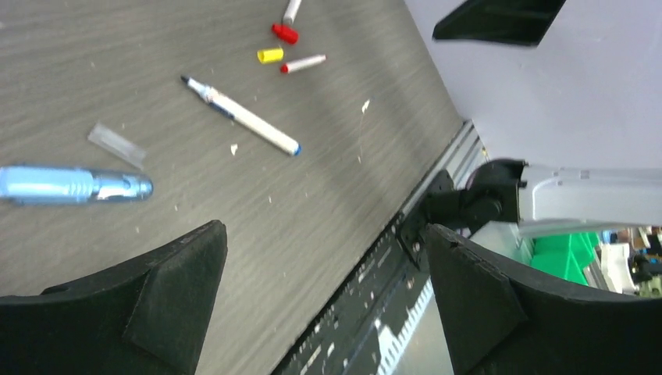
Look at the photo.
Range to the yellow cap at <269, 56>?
38.3 centimetres

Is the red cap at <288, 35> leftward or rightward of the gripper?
left

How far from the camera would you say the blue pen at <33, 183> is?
21.5 centimetres

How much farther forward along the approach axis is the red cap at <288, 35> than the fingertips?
31.9 centimetres

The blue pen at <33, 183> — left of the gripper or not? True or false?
true

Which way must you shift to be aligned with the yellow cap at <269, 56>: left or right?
left

